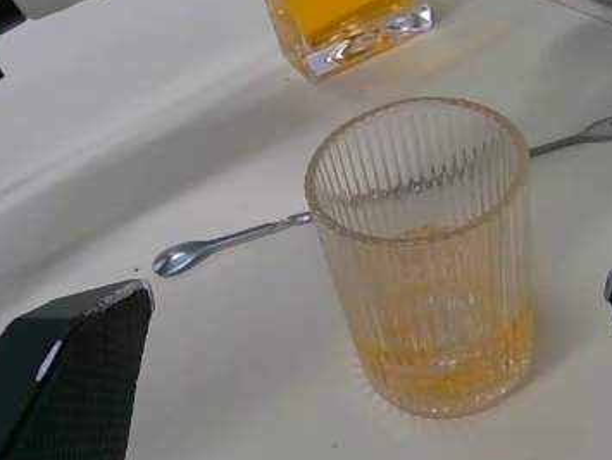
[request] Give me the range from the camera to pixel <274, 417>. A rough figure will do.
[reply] The camera is separated from pixel <274, 417> by 0.25 m.
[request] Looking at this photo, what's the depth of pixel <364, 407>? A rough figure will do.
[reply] The distance between the camera and pixel <364, 407> comes out to 0.25 m.
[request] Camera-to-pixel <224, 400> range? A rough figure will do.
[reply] The range from the camera to pixel <224, 400> is 0.26 m.
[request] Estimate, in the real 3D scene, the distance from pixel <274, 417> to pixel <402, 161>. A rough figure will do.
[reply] A straight line from pixel <274, 417> to pixel <402, 161> would be 0.11 m long.
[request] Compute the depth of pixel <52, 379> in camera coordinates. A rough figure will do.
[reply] Seen from the camera, pixel <52, 379> lies at a depth of 0.07 m.
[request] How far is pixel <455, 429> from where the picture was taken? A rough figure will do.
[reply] The depth of pixel <455, 429> is 0.23 m.
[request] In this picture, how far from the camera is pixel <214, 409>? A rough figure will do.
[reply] The camera is separated from pixel <214, 409> by 0.26 m.
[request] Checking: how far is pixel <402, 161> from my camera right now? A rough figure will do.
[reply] The distance between the lens and pixel <402, 161> is 0.24 m.
